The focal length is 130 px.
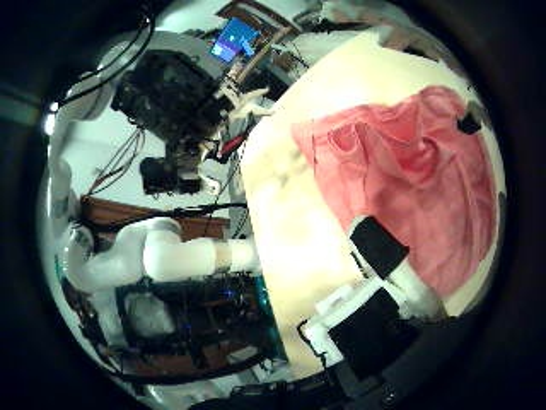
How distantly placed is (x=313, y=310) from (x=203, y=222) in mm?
1712

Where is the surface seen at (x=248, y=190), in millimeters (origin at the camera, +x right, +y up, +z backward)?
(-69, 38, -431)

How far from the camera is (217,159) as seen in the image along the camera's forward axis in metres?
1.444

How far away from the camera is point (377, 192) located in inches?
5.08

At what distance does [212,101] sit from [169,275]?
31.6cm

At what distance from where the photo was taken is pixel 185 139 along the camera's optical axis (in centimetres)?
14.1

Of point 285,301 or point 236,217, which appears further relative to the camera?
point 236,217

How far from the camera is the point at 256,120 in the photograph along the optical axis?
1071 millimetres

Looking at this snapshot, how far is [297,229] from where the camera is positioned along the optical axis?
0.261 metres

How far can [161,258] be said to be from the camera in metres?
0.192

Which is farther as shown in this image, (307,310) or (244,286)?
(244,286)

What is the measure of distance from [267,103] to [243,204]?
3.393 ft

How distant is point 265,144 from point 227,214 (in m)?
1.663

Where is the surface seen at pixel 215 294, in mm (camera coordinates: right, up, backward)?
(-329, -580, -657)

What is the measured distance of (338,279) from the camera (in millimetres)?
179

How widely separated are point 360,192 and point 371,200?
0.066ft

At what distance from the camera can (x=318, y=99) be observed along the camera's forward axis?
0.265m

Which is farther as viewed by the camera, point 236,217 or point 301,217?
point 236,217

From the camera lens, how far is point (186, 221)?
1.472m

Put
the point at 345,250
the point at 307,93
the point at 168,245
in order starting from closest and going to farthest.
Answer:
the point at 345,250 < the point at 168,245 < the point at 307,93

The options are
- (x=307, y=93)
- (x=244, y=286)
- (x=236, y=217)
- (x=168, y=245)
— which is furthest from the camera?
(x=236, y=217)

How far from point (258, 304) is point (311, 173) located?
452 mm

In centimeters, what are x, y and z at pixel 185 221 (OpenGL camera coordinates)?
(-106.8, -25.1, -145.9)
